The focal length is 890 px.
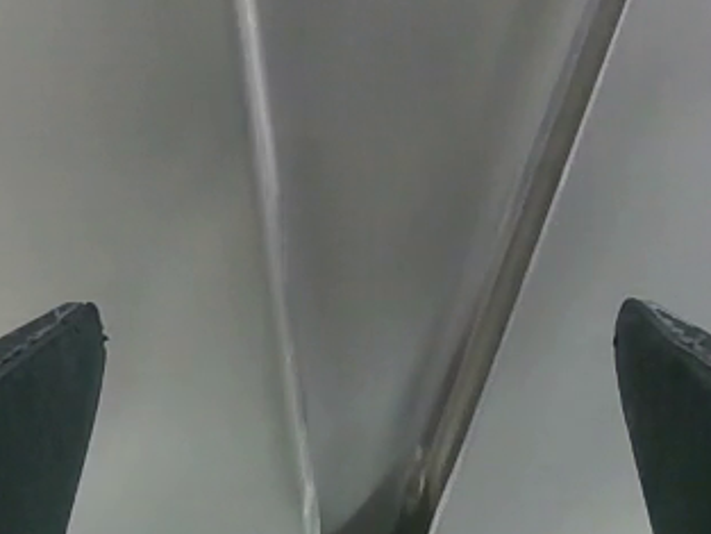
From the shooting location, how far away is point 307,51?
16.9cm

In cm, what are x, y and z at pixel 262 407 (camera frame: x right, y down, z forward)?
(-1.9, 2.8, 18.3)

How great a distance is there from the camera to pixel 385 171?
0.174 meters

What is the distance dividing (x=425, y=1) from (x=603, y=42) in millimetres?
36

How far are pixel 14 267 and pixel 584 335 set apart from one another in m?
0.115

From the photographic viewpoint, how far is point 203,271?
0.580 ft

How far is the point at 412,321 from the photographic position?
180 millimetres

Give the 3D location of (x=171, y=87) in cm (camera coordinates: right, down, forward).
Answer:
(-3.6, -3.5, 16.9)

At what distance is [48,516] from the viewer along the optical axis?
12.8cm

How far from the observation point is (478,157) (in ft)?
0.571

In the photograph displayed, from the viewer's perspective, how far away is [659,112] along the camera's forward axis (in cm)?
17.4

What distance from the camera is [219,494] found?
18.6 cm

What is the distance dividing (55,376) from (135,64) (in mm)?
67

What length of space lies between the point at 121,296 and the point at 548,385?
88mm

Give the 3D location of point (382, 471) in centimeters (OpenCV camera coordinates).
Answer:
(0.6, 4.2, 18.6)

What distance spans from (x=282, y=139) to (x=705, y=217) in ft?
0.282

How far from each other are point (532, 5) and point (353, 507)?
0.108 meters

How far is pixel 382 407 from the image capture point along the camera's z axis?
0.184 meters
